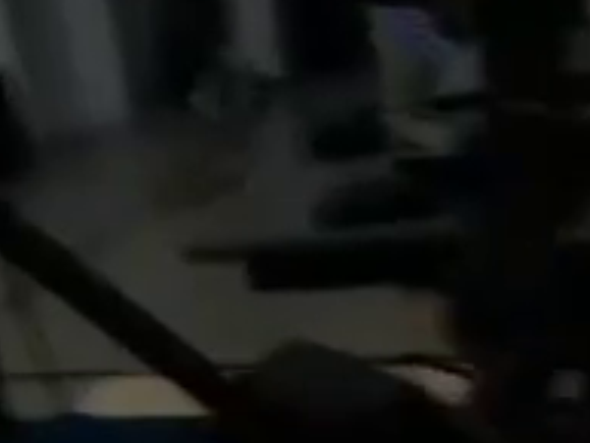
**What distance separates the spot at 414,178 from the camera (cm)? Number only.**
99

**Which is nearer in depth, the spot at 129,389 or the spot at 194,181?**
spot at 129,389

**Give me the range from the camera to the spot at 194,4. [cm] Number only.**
575

